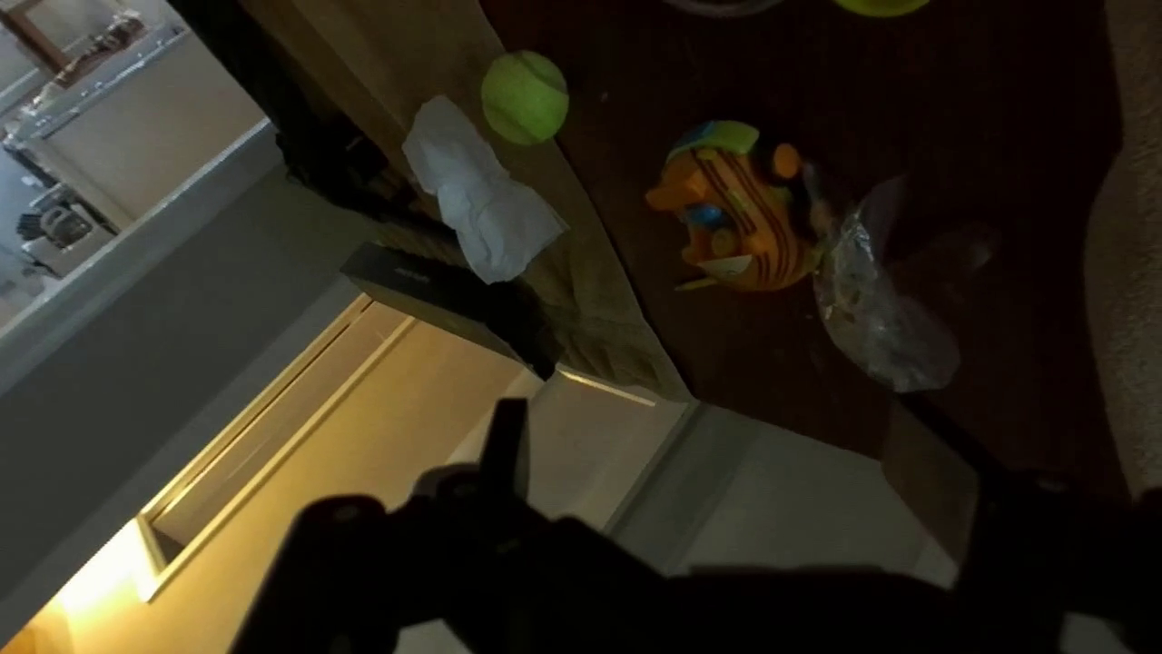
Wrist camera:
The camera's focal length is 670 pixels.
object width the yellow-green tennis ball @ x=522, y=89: 0.059 metres
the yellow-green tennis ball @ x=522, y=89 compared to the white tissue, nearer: The yellow-green tennis ball
